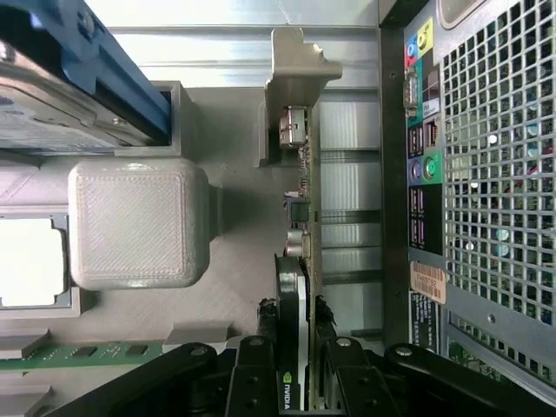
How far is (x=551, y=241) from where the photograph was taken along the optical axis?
10.9cm

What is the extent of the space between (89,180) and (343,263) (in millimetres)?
179

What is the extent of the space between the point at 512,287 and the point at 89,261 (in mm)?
140

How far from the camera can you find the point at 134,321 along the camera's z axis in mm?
211

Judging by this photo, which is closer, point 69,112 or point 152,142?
point 69,112

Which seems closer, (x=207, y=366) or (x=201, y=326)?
(x=207, y=366)

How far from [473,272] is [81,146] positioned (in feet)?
0.65

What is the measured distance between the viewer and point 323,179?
0.733 feet

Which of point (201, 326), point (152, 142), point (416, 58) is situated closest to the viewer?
point (152, 142)

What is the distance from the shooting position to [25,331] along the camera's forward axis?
0.669ft

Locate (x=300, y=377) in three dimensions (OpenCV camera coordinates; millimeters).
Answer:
(9, 66, 137)

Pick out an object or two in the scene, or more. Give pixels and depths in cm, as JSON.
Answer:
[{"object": "gpu", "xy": [296, 287], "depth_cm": 13.7}, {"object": "gray holder", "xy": [139, 224], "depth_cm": 7.2}]

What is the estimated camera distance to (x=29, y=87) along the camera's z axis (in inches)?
3.55

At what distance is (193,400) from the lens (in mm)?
94

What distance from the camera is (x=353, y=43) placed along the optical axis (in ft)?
0.72

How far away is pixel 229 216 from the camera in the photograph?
214 mm

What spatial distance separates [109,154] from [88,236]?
144 mm

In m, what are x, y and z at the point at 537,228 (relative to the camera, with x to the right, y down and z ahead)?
(0.088, 0.005, 0.115)
